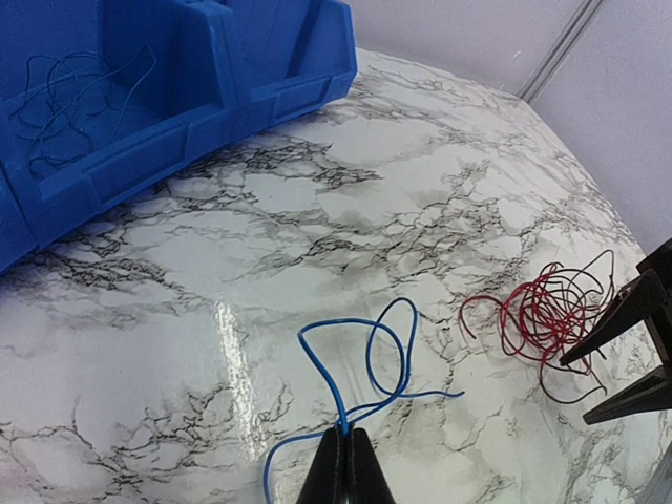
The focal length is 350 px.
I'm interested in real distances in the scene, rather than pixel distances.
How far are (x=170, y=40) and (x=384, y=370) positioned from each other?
27.2 cm

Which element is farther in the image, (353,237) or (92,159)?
(353,237)

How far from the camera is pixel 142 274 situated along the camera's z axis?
0.189m

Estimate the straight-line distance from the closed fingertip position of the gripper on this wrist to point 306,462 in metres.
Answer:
0.089

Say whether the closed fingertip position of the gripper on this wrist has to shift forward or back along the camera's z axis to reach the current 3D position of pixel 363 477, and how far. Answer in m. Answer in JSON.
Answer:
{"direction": "back", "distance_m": 0.026}

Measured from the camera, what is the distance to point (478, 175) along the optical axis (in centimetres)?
38.7

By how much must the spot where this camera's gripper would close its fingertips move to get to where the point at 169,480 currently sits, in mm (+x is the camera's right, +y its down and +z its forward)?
(-84, 53, 41)

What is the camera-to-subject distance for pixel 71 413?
0.132 metres

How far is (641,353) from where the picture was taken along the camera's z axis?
1.058ft

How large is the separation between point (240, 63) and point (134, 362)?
0.647 ft

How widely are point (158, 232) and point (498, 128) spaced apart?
51.7 cm

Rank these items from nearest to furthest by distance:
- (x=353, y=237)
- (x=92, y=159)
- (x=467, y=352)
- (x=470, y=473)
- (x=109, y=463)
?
(x=109, y=463) < (x=92, y=159) < (x=470, y=473) < (x=467, y=352) < (x=353, y=237)

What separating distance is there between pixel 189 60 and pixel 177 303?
0.540ft

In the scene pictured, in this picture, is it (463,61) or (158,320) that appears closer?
(158,320)

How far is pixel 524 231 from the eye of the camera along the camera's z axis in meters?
0.357

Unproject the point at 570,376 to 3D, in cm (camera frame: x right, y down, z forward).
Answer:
(20.2, 10.4, 25.8)

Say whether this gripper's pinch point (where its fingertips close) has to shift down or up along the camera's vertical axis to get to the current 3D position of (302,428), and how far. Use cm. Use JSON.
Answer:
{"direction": "down", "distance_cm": 3.7}

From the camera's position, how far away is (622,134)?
55.7 centimetres

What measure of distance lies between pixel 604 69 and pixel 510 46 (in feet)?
0.740

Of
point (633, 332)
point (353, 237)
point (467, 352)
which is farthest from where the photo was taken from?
point (633, 332)

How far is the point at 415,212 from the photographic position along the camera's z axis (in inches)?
11.98

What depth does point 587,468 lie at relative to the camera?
208mm

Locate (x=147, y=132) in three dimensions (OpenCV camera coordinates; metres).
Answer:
(-0.116, -0.075, 0.179)

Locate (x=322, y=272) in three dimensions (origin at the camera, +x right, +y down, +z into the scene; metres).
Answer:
(-0.013, 0.009, 0.235)

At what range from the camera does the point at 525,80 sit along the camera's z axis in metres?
0.705

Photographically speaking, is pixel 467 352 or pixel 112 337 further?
pixel 467 352

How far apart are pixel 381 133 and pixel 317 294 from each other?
8.54 inches
